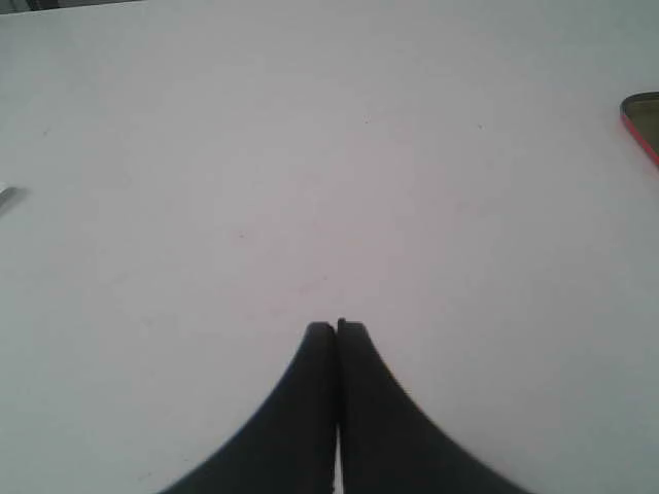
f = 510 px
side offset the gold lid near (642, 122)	Right: 23 centimeters.
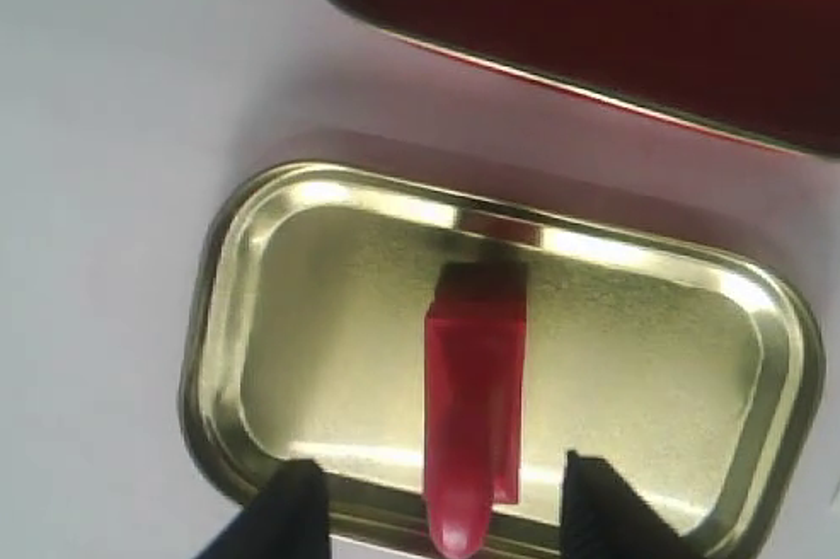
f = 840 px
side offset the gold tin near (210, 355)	Left: 5 centimeters.
